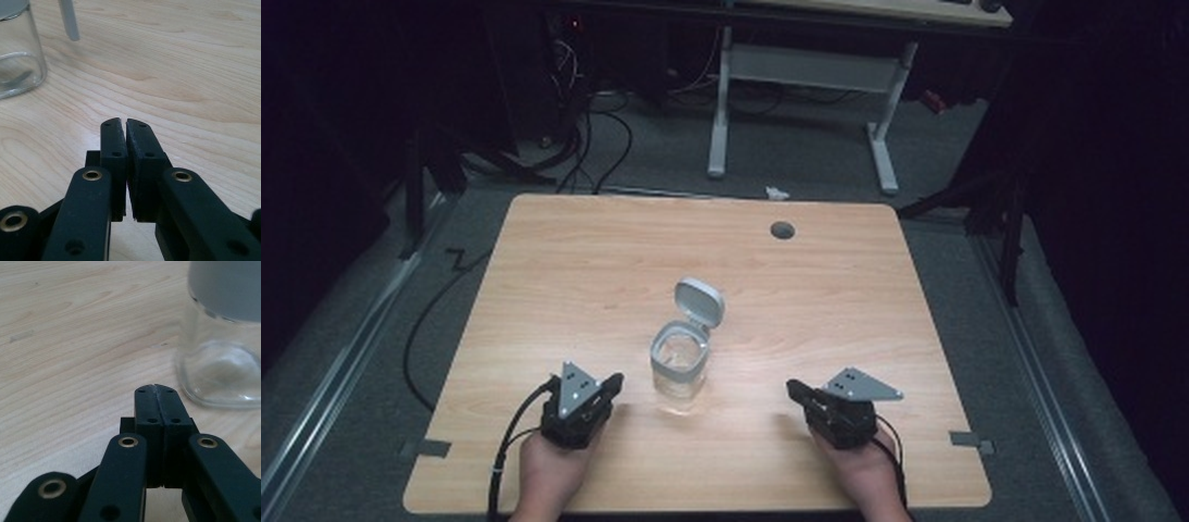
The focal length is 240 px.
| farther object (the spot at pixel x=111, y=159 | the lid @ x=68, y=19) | The lid @ x=68, y=19. |
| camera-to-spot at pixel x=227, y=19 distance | 12 in. |
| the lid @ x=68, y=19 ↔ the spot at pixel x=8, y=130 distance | 5 in. |
